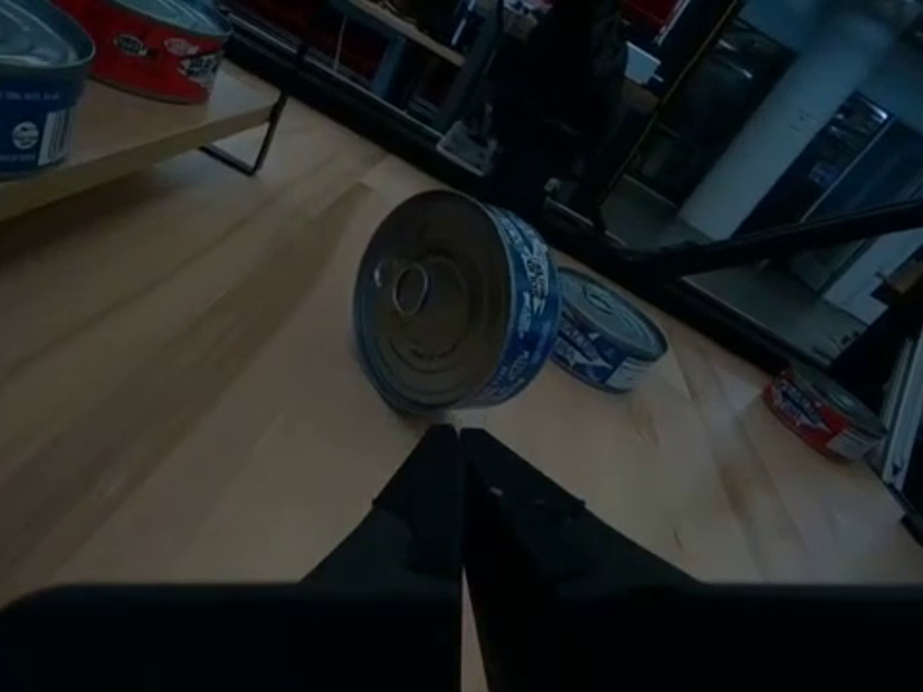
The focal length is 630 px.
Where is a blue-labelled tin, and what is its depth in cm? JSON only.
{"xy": [454, 285], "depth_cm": 23.4}
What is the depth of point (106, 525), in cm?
15.5
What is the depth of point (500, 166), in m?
0.547
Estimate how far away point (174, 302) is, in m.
0.240
